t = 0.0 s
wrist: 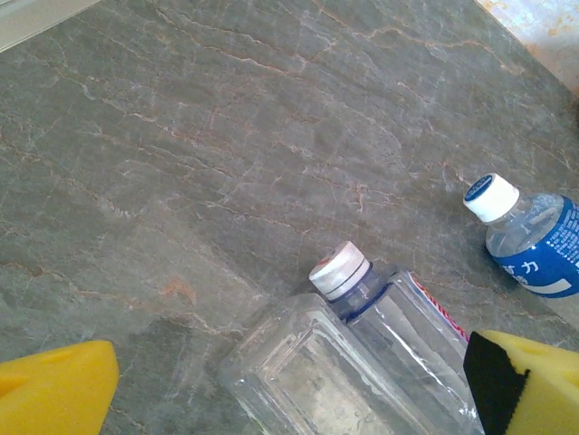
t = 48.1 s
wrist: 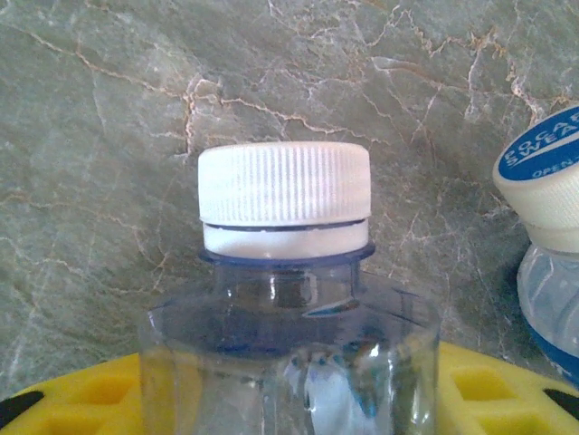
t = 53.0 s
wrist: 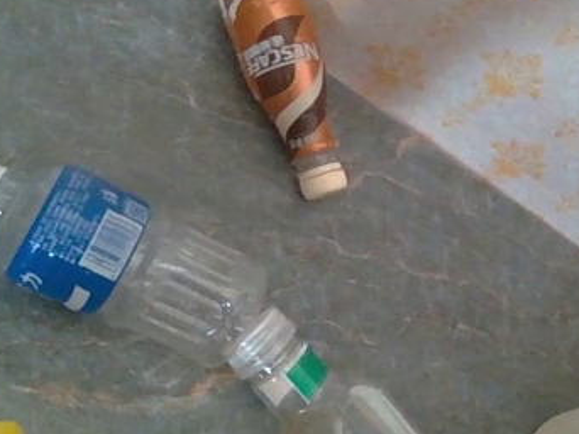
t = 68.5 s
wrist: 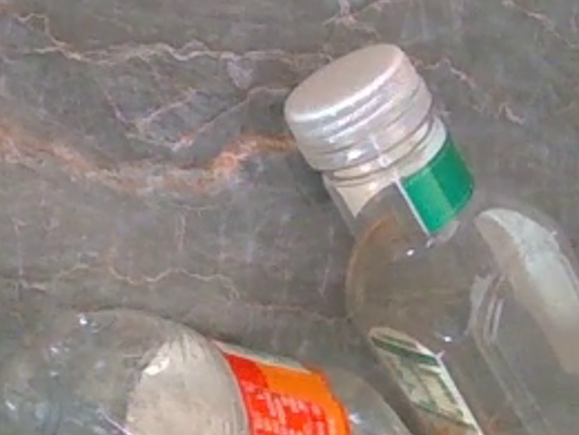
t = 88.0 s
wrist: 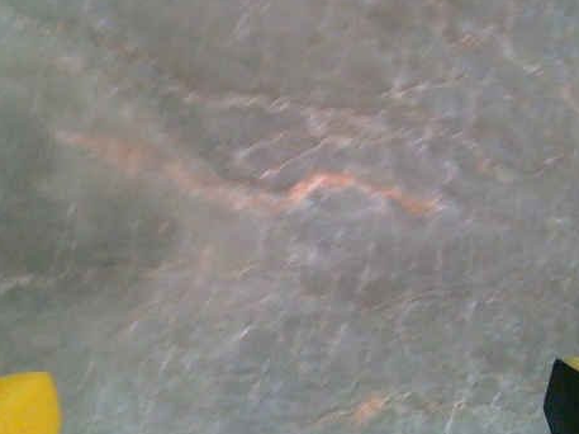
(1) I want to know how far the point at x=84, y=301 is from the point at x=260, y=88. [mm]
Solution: 101 mm or so.
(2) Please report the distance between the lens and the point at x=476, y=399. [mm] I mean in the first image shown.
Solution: Close to 89 mm.
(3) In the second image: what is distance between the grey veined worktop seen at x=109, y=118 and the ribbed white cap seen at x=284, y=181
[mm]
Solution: Approximately 47 mm.
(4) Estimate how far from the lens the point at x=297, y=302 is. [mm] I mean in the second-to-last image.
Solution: The camera is 294 mm from the point at x=297, y=302.
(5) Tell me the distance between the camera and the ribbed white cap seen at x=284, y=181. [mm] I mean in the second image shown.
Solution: Looks like 71 mm.
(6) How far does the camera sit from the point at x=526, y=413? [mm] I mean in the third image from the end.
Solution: Roughly 510 mm from the viewpoint.
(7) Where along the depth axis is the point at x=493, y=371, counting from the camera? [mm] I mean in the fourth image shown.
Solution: It's roughly 270 mm from the lens.
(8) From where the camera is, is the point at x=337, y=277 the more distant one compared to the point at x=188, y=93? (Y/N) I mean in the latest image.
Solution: Y.
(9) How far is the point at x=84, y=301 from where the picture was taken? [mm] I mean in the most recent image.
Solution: 172 mm.
